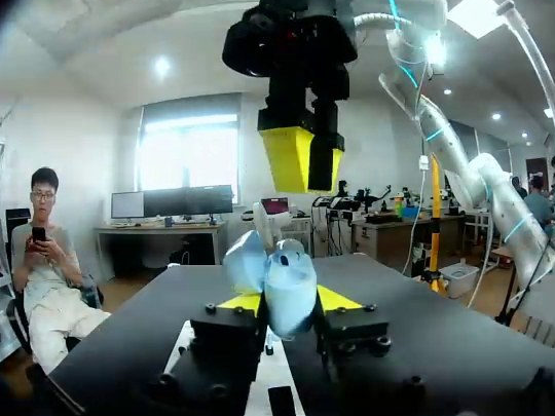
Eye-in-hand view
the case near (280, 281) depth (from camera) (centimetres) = 10
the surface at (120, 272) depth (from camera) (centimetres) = 236
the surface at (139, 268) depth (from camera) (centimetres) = 249
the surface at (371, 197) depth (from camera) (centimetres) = 182
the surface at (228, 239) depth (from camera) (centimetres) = 263
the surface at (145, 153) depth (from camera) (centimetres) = 269
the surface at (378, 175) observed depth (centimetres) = 279
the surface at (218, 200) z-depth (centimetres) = 238
